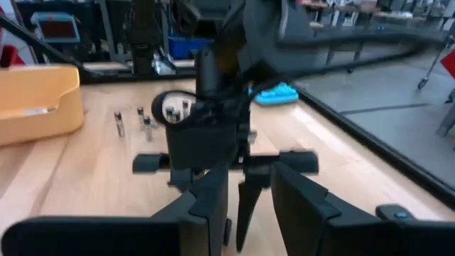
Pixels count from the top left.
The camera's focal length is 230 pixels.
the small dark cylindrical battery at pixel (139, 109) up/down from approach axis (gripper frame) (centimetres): 5.1 down
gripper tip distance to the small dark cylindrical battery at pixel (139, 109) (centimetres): 33.1
